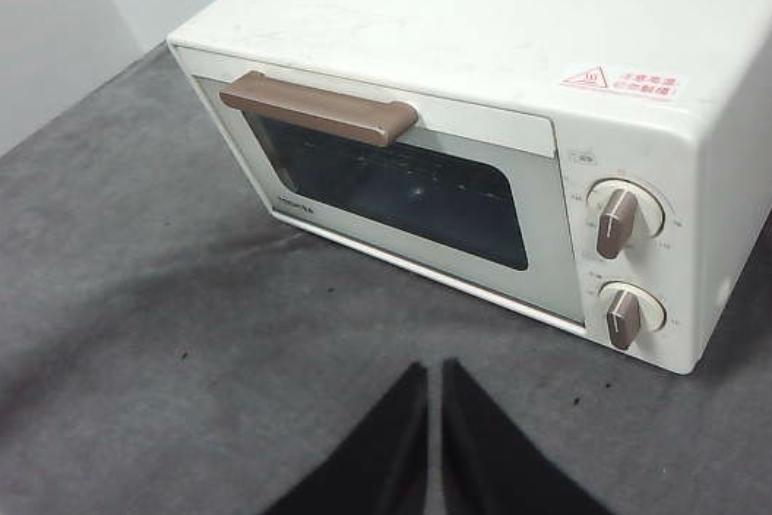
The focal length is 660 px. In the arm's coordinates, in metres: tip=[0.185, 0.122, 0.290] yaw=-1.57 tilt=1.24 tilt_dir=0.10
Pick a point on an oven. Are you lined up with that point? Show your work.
Oven: pixel (537, 111)
Going straight down, the gripper lands: below the picture
Offset right in the picture ≈ 0.031 m
Offset up in the picture ≈ 0.182 m
Picture right, in the arm's axes = (cos(yaw), sin(yaw)) = (cos(-1.57), sin(-1.57)) = (0.001, -1.000)
Picture up, in the arm's axes = (-sin(yaw), cos(yaw)) = (1.000, 0.001)
Move = offset right · picture right + offset up · picture up = 0.031 · (0.001, -1.000) + 0.182 · (1.000, 0.001) = (0.182, -0.031) m
Goal = tip + move = (0.185, 0.122) + (0.182, -0.031) = (0.367, 0.091) m
Distance to move = √(0.182² + (-0.031)²) = 0.185 m
Lined up (within 0.02 m)? 0.185 ≥ 0.02, so no
